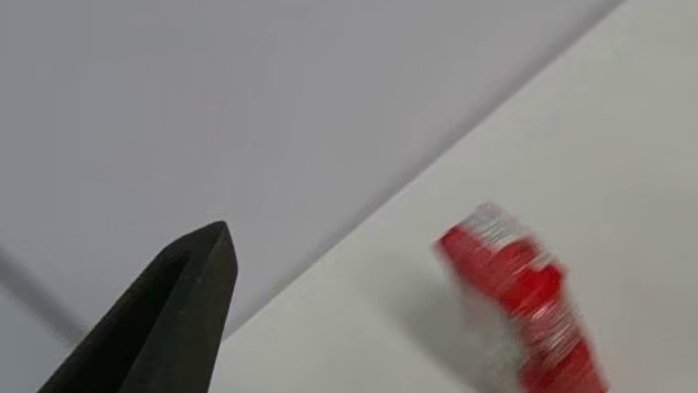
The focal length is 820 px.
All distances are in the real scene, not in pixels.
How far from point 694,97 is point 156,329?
0.382 meters

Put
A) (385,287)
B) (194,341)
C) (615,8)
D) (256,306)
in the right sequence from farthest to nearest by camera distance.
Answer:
(615,8), (256,306), (385,287), (194,341)

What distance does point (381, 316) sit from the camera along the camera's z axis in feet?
1.289

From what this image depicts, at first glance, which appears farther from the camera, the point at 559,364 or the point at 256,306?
the point at 256,306

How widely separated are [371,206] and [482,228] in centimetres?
17.6

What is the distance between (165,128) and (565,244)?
0.187 meters

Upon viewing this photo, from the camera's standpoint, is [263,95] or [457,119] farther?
[457,119]

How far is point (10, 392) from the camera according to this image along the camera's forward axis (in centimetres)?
37.9

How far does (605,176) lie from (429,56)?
111 mm

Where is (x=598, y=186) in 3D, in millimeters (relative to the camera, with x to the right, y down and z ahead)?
(125, -6, 397)

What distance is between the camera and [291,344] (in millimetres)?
402

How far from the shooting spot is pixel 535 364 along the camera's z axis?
273mm

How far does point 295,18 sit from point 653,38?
21.3 centimetres

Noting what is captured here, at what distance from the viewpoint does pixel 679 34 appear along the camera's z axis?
45.4cm

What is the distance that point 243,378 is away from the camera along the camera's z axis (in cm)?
39.9

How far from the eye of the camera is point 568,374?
28.7 centimetres

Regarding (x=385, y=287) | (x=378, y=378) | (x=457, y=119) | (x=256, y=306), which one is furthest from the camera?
(x=457, y=119)

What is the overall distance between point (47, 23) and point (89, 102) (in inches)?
1.32

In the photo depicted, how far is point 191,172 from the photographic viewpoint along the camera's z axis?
38.5 centimetres

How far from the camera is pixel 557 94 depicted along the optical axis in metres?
0.457

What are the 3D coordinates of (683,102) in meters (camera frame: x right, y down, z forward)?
(0.177, -0.050, 0.416)

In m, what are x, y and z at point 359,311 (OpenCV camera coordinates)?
(0.006, 0.056, 0.400)

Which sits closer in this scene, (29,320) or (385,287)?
(29,320)
